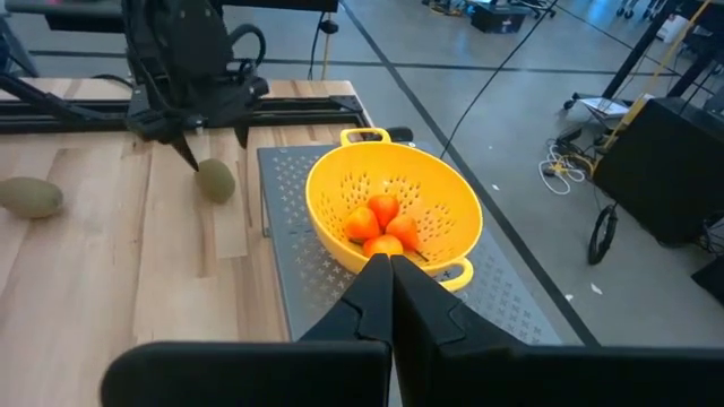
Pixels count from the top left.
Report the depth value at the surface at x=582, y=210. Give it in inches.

82.9 in

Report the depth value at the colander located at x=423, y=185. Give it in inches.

14.7 in

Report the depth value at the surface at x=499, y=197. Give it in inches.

81.6 in

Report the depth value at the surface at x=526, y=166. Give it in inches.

92.0 in

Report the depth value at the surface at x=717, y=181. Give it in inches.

68.3 in

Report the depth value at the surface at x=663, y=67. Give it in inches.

140.4 in

